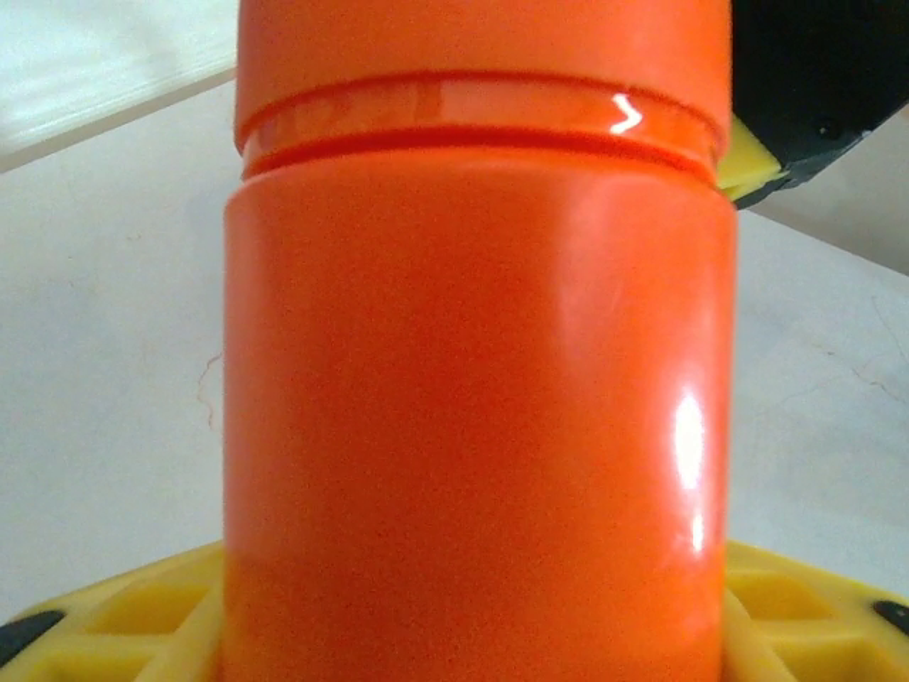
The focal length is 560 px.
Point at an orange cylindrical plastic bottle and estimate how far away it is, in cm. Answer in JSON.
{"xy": [480, 233], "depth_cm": 4.9}
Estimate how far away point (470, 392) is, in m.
0.05
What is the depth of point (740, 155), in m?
0.12
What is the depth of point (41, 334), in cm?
30.8
